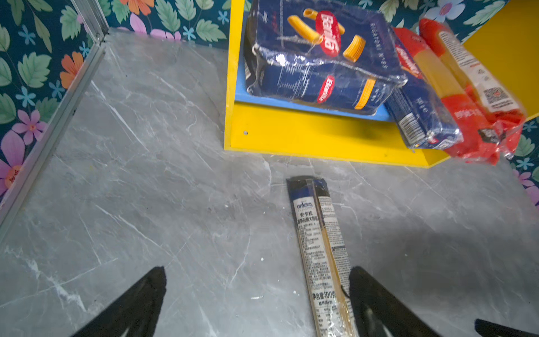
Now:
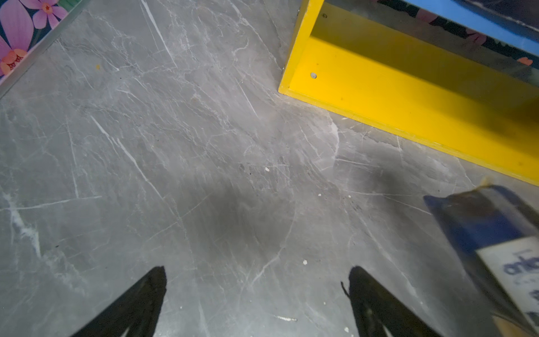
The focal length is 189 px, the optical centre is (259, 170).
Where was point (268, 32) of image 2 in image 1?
[209, 107]
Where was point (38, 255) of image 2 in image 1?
[84, 310]
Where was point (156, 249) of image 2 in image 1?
hidden
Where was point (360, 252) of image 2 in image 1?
[296, 241]
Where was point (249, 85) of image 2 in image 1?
[203, 150]
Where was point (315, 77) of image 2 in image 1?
[247, 133]
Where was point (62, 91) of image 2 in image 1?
[69, 193]
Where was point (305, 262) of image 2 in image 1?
[262, 259]
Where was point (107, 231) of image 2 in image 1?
[128, 280]
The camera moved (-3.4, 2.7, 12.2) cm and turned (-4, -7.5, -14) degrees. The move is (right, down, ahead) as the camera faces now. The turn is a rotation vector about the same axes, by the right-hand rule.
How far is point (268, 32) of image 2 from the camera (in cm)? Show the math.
Match in image 1: (209, 107)
Lens distortion: small, but non-square pixels can throw off triangulation
Estimated depth ≈ 30.1 cm
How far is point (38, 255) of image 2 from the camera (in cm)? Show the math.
Match in image 1: (84, 310)
Lens distortion: small, but non-square pixels can throw off triangulation
Estimated depth ≈ 16.7 cm
